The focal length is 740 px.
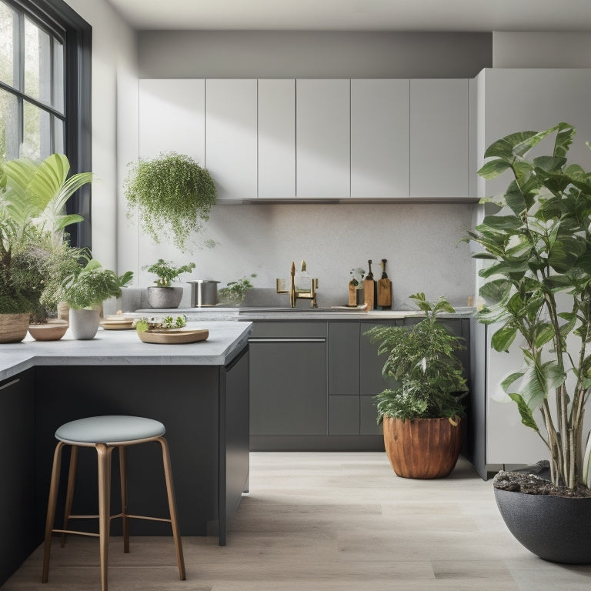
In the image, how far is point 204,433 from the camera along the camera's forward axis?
10.0 feet

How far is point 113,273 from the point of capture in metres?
3.35

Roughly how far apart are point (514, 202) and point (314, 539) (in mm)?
1654

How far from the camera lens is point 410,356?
4188 mm

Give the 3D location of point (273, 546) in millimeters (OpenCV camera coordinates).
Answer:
(-93, 1066, 3123)

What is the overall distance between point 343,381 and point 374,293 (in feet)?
2.87

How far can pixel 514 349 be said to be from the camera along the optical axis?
13.2 ft

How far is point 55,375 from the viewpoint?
3.03m

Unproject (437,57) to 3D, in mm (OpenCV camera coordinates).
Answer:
(1039, -1743, 5387)

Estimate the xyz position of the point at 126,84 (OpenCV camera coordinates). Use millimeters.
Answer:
(-1200, -1501, 5230)

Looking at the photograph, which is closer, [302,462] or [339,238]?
[302,462]

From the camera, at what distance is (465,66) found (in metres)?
5.38

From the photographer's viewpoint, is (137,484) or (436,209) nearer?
(137,484)

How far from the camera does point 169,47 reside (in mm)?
5414

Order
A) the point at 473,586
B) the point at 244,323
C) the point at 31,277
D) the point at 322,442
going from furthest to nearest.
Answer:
the point at 322,442
the point at 244,323
the point at 31,277
the point at 473,586

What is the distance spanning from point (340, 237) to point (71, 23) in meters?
2.30

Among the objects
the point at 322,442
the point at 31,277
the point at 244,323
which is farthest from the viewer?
the point at 322,442

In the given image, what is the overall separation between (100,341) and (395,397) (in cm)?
177

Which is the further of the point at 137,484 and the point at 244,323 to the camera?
the point at 244,323

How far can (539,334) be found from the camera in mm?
3021

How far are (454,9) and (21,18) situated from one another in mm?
2737

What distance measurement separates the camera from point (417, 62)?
212 inches

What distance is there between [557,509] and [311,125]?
312cm
